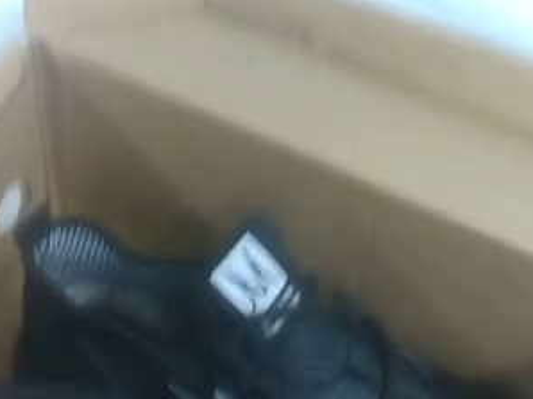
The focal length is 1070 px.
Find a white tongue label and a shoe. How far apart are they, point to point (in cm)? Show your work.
White tongue label: pixel (251, 278), depth ≈ 45.9 cm
Shoe: pixel (283, 373), depth ≈ 46.7 cm
Gap across the image ≈ 4.4 cm
Depth gap = 46.7 − 45.9 = 0.8 cm
Distance = √(gap across the image² + depth gap²) = √(4.4² + 0.8²) = 4.5 cm
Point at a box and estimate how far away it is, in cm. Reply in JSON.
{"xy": [521, 212], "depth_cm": 48.9}
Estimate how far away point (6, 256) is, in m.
0.558
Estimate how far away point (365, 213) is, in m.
0.505
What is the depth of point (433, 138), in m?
0.561
